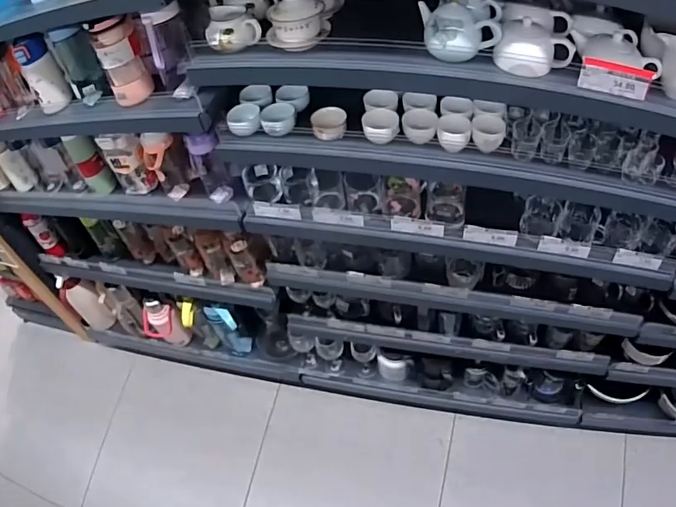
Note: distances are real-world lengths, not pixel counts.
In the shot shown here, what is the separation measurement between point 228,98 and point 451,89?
0.400 metres

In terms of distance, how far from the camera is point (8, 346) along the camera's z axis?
1928mm

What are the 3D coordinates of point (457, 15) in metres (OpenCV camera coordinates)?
(0.156, -0.321, 0.613)

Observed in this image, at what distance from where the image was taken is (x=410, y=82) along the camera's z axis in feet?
2.723

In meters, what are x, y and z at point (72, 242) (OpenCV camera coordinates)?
(-0.797, -0.046, 1.371)

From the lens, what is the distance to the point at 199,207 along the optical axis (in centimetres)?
108.0

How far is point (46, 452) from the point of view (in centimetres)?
164.9

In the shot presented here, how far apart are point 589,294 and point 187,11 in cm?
101.5

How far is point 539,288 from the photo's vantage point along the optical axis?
3.398 feet

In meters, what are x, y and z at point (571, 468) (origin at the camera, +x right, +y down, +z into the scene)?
(0.747, 0.677, 1.386)

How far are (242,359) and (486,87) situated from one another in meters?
1.227

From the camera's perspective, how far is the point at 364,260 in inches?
45.52

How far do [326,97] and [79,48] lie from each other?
0.537 meters

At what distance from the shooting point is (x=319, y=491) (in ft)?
4.789

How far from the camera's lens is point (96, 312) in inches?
65.83

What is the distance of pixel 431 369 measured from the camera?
54.87 inches
